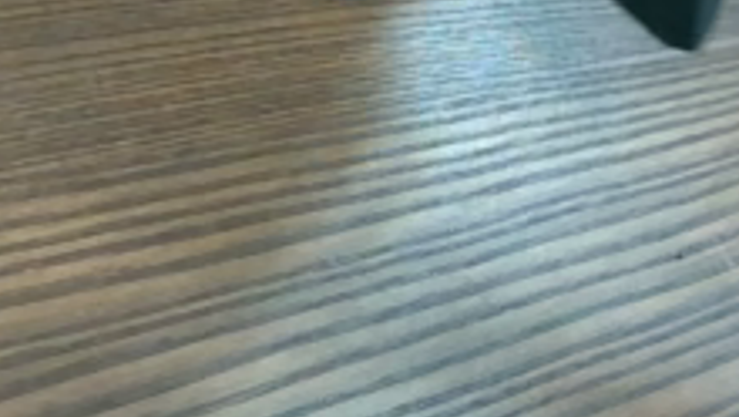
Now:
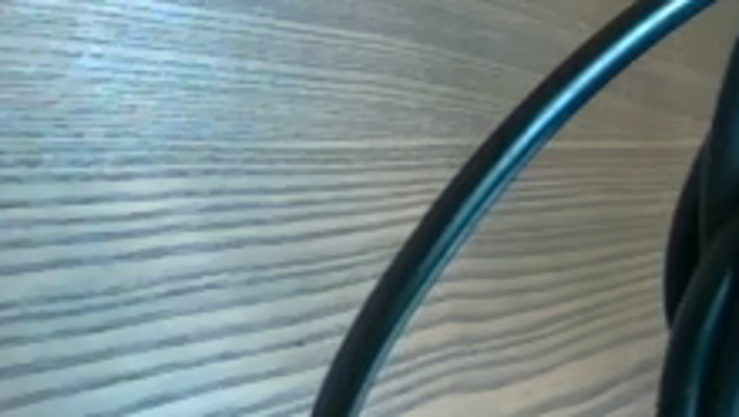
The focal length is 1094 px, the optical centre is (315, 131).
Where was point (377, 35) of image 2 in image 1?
out of view
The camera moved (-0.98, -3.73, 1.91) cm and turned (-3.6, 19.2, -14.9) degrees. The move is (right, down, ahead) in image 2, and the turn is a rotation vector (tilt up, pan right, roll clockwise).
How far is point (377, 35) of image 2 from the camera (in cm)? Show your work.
In image 1: out of view, so can't triangulate
Depth ≈ 35.6 cm
